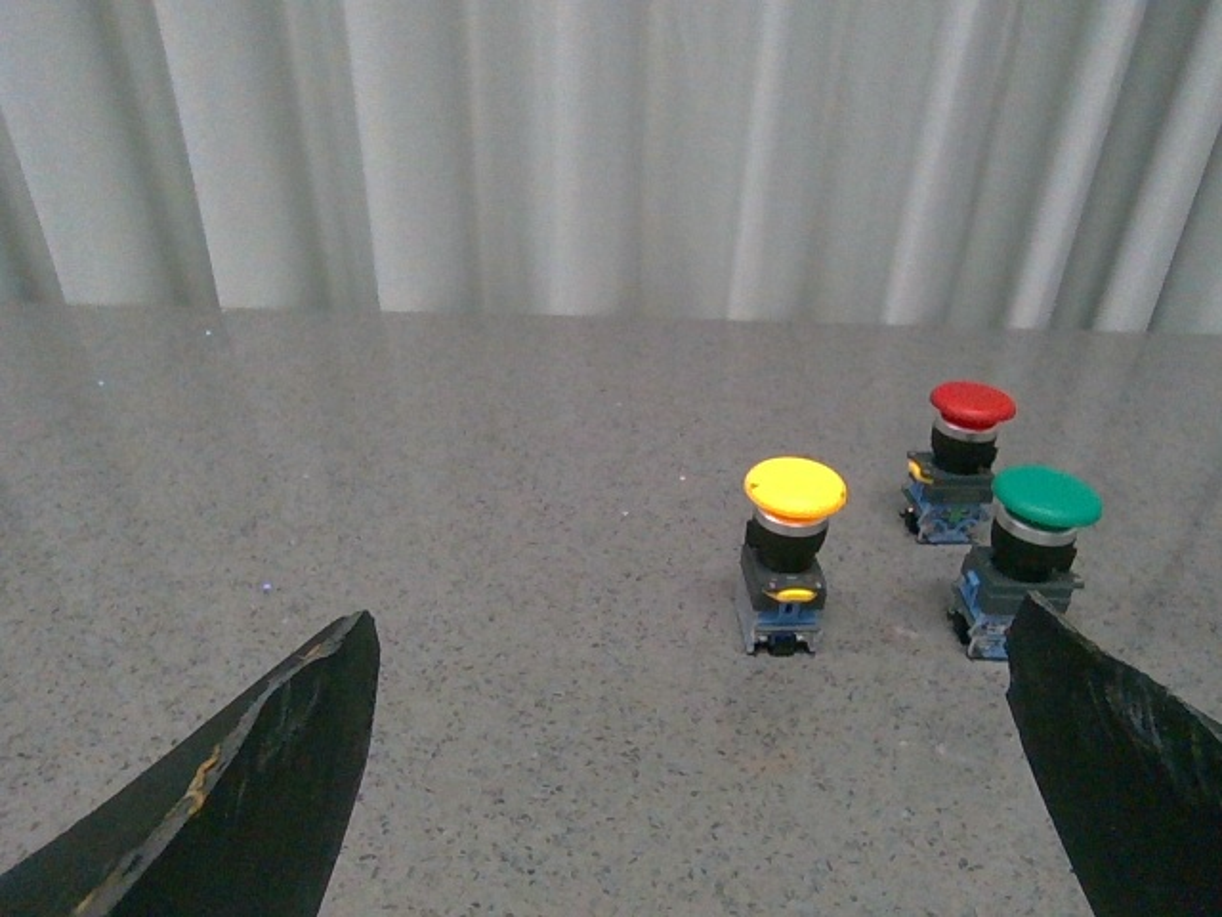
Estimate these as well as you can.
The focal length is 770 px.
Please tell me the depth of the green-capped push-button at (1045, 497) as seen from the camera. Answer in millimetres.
About 283 millimetres

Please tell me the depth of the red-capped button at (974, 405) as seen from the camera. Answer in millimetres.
About 354 millimetres

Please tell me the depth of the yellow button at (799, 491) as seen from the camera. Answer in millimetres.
About 287 millimetres

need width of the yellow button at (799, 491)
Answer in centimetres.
About 3.8 centimetres

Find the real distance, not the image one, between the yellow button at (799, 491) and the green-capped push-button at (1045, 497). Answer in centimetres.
About 9.2 centimetres

